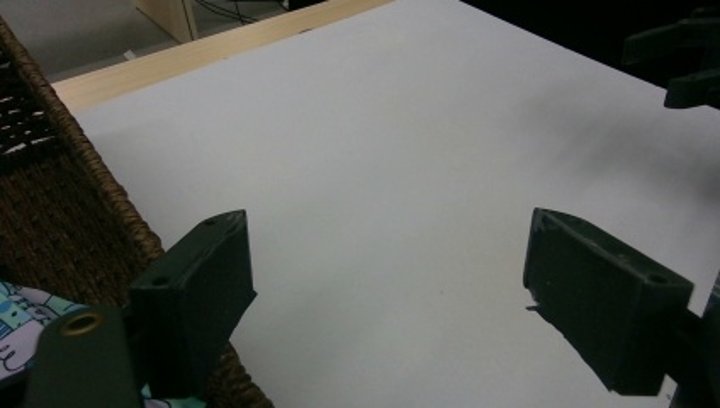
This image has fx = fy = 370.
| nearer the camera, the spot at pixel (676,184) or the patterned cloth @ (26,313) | the patterned cloth @ (26,313) |
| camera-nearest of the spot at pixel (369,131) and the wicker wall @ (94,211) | the wicker wall @ (94,211) |
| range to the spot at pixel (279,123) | 36.9 centimetres |
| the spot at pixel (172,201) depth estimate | 29.4 centimetres |
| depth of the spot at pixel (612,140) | 40.7 centimetres |
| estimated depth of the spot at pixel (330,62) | 45.3 centimetres |
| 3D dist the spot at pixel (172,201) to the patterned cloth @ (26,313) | 12.3 centimetres |
